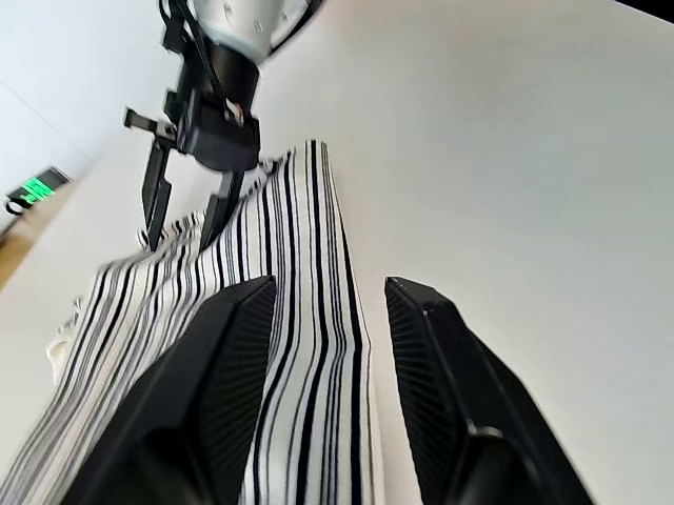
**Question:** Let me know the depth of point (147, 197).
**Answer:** The camera's distance to point (147, 197) comes out to 229 millimetres.

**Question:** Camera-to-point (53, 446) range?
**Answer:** From the viewpoint of this photo, point (53, 446) is 200 millimetres away.

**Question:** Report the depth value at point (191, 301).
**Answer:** Relative to the camera, point (191, 301) sits at a depth of 231 millimetres.

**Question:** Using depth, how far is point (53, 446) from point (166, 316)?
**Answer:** The distance separating point (53, 446) and point (166, 316) is roughly 102 millimetres.

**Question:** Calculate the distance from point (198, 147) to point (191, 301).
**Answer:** A straight line from point (198, 147) to point (191, 301) would be 107 millimetres long.

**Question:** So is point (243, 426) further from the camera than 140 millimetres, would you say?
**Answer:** Nope

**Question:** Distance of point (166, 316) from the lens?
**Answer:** The depth of point (166, 316) is 234 millimetres.

